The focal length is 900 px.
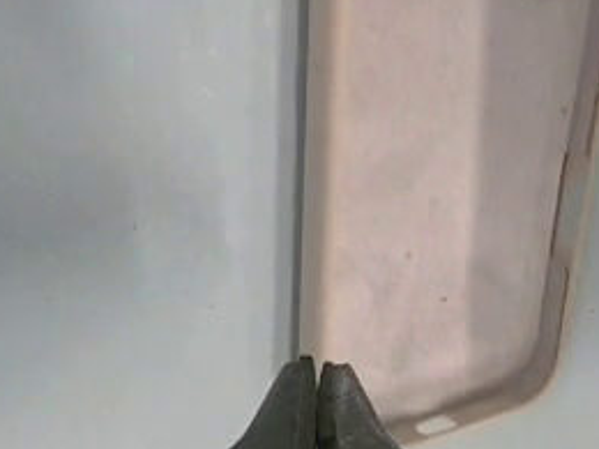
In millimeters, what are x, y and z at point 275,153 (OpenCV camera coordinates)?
(-5, -14, 184)

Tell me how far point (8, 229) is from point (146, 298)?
0.032 metres

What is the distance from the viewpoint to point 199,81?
0.560 ft

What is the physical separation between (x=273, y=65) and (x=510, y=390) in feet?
0.397

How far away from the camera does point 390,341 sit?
219mm

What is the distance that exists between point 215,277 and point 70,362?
34mm

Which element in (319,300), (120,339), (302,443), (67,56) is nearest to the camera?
(302,443)

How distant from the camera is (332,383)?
13.0 centimetres

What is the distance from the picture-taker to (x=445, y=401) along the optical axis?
238mm

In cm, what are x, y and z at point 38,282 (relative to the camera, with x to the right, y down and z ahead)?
(-4.9, 1.1, 16.9)

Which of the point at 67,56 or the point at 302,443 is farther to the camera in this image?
the point at 67,56

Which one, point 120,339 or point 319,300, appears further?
point 319,300

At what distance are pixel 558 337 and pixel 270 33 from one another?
0.123m

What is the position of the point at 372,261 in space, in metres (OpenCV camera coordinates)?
(0.017, 0.009, 0.207)

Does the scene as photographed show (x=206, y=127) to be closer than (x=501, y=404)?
Yes

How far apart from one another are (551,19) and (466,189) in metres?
0.043

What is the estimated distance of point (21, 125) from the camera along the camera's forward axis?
15.7cm

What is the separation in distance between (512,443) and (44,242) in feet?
0.509

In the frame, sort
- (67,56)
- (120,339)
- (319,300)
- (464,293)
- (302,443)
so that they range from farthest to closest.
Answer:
(464,293), (319,300), (120,339), (67,56), (302,443)

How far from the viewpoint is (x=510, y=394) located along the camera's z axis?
24.6 cm

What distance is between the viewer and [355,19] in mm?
182

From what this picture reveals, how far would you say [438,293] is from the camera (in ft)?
0.726

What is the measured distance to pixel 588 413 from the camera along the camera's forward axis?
0.272 metres
